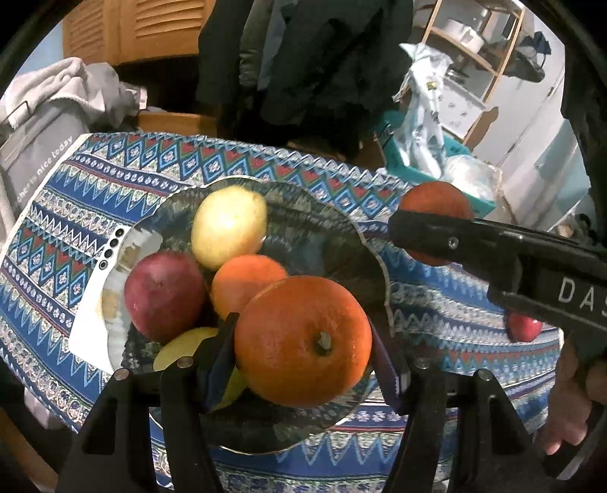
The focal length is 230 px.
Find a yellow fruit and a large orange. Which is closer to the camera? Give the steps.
Yellow fruit: pixel (228, 225), depth ≈ 18.3 cm
Large orange: pixel (302, 341), depth ≈ 7.7 cm
Depths: 7.7 < 18.3
Closer to the camera: large orange
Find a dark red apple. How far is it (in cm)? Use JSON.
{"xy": [165, 296], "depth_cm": 14.3}
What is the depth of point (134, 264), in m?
0.193
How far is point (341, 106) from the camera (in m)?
0.477
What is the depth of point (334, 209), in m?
0.223
